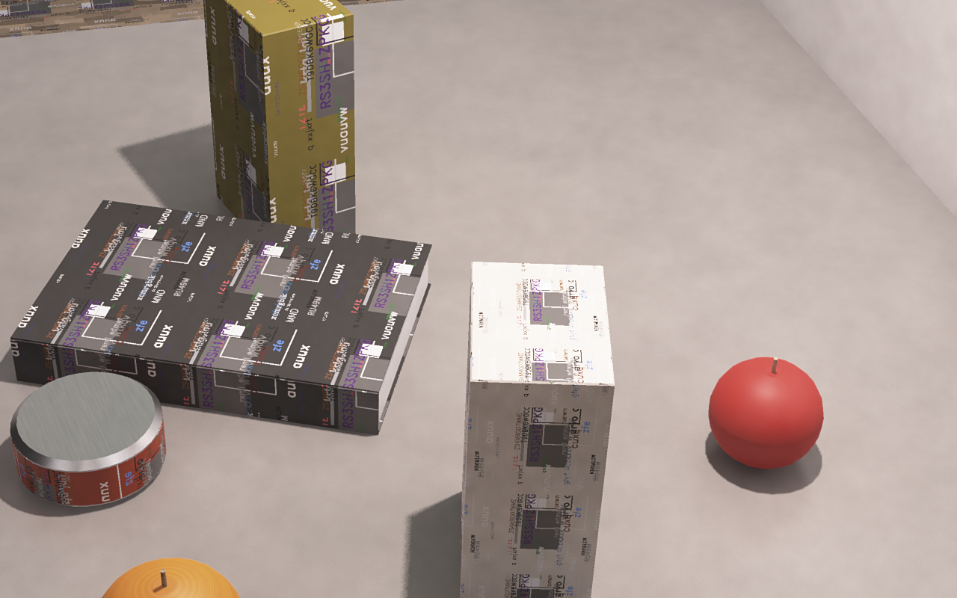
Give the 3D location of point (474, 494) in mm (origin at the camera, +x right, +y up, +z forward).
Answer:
(-2, -97, 813)

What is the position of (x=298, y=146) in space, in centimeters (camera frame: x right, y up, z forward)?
(-11.8, 10.0, 107.6)

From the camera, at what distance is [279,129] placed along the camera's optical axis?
1060 mm

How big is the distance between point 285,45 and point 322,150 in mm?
88

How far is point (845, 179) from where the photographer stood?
122.8cm

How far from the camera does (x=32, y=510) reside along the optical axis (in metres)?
0.918

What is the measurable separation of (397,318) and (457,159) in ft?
0.804

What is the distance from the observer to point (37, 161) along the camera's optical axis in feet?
3.959

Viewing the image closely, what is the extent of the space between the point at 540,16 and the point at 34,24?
1816 millimetres

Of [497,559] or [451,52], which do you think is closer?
[497,559]

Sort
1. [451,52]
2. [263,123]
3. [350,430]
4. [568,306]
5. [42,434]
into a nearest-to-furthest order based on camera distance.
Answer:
[568,306]
[42,434]
[350,430]
[263,123]
[451,52]

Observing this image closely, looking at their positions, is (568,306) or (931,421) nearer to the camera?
(568,306)

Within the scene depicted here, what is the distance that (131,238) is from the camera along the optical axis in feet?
3.530

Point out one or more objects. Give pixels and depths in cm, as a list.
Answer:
- can [88,439]: 91.5 cm
- box [283,110]: 105.4 cm

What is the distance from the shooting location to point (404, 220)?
1163mm

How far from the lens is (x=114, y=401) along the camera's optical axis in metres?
0.942

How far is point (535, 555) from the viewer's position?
0.838 meters

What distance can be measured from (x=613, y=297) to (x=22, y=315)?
1.270 feet
